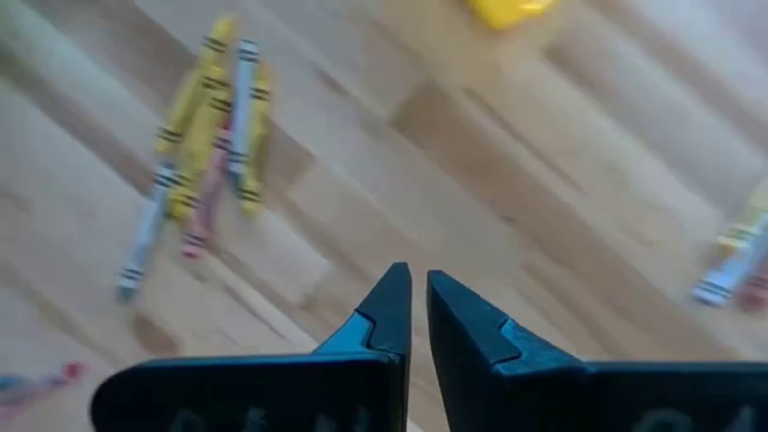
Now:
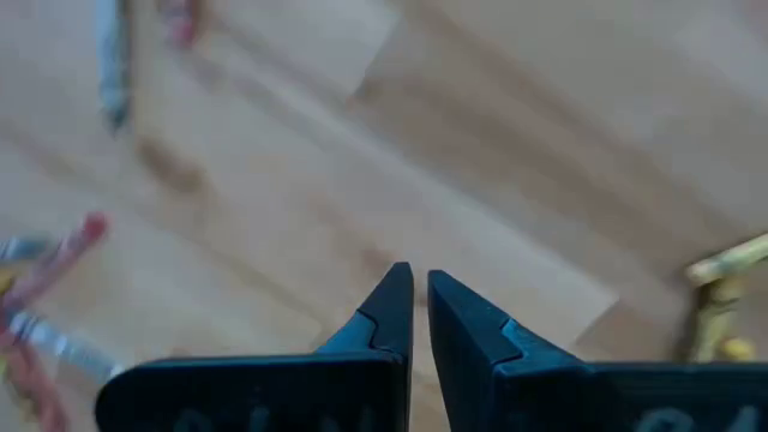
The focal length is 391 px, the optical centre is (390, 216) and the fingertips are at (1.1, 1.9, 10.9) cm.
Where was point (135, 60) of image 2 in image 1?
[154, 262]
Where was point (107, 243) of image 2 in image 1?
[79, 385]
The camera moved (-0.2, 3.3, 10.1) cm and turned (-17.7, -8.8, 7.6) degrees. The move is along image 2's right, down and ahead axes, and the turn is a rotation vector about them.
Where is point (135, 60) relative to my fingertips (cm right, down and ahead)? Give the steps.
In image 1: (154, 262)
Lens distortion: small
Without the rotation = (154, 262) rotated by (17.7, 8.8, -7.6) degrees = (229, 166)
Disparity in y = 166 - 60 = 106 px
Pixels from centre = 166 - 216 = -50 px
Depth = (focal length × move down - pixels from centre × move ahead) / disparity = (391 × 3.3 - (-50) × 10.1) / 106 = (1290.3 - (-505)) / 106 = 1795.3 / 106 = 16.9 cm
Right of the camera ≈ -11.2 cm
Down from the camera ≈ -6.9 cm
From the fingertips = (right, down, depth) - fingertips = (-11.2, -6.9, 16.9) - (1.1, 1.9, 10.9) = (-12.3, -8.8, 6.0) cm
If I closed now, would that point be between the fingertips? no
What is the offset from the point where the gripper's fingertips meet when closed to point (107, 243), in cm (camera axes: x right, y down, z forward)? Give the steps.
In image 1: (79, 385)
Lens distortion: small
Without the rotation = (79, 385) rotated by (17.7, 8.8, -7.6) degrees = (200, 275)
Disparity in x = 200 - 107 = 93 px
Pixels from centre = 200 - 390 = -190 px
Depth = (focal length × move right - pixels from centre × move ahead) / disparity = (391 × (-0.2) - (-190) × 10.1) / 93 = (-78.2 - (-1919)) / 93 = 1840.8 / 93 = 19.8 cm
Right of the camera ≈ -14.5 cm
Down from the camera ≈ 1.4 cm
From the fingertips = (right, down, depth) - fingertips = (-14.5, 1.4, 19.8) - (1.1, 1.9, 10.9) = (-15.6, -0.5, 8.9) cm
If I closed now, would that point be between the fingertips? no
